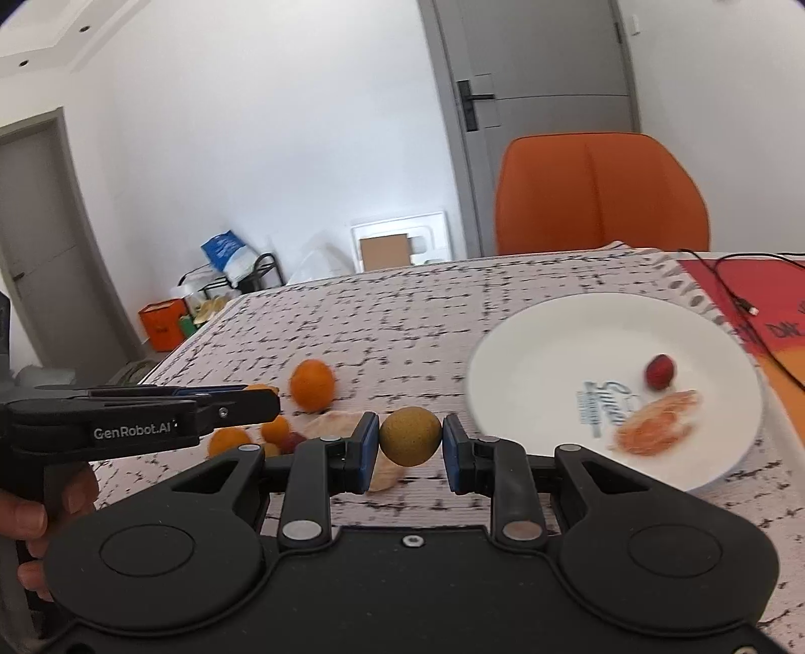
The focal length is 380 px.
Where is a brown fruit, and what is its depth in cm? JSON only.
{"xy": [412, 430], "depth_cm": 12.5}
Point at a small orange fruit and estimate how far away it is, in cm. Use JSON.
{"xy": [311, 385], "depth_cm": 28.6}
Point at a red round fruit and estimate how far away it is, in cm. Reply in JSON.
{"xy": [660, 371], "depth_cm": 21.8}
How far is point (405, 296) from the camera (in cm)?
44.8
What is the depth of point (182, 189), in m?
1.79
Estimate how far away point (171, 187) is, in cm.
178.5
